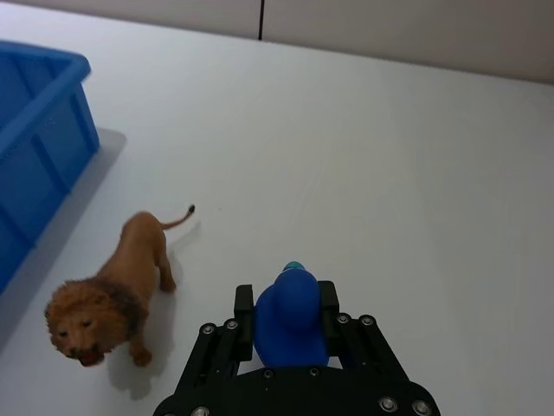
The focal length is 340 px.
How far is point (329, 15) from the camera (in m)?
0.422
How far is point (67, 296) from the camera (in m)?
0.127
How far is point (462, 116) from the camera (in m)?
0.386
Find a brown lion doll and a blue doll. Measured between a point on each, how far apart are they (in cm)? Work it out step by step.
Brown lion doll: pixel (109, 299), depth ≈ 13.5 cm
Blue doll: pixel (290, 328), depth ≈ 15.3 cm
Gap across the image ≈ 7.5 cm
Depth gap = 15.3 − 13.5 = 1.8 cm
Straight-line distance = √(gap across the image² + depth gap²) = √(7.5² + 1.8²) = 7.7 cm
